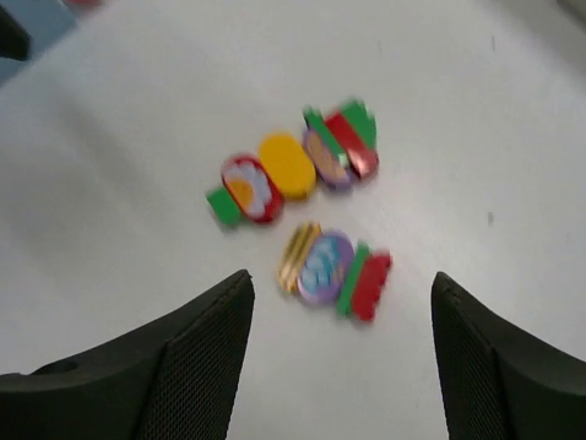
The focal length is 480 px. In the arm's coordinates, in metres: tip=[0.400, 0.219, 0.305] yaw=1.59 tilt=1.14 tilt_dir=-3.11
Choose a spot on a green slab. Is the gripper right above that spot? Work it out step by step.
Green slab: at (226, 208)
Spot straight below the gripper: (355, 327)
Offset right in the picture: about -0.115 m
Offset up in the picture: about 0.099 m
Picture right, in the arm's axes = (cos(yaw), sin(yaw)) = (cos(1.59), sin(1.59)) = (-0.019, 1.000)
Picture up, in the arm's axes = (-sin(yaw), cos(yaw)) = (-1.000, -0.019)
Move = offset right * picture right + offset up * picture up = -0.115 * (-0.019, 1.000) + 0.099 * (-1.000, -0.019) = (-0.097, -0.117) m
New position = tip + move = (0.400, 0.219) + (-0.097, -0.117) = (0.303, 0.102) m
Distance to move = sqrt((-0.097)^2 + (-0.117)^2) = 0.152 m
Lined up (within 0.02 m)? 0.152 >= 0.02, so no
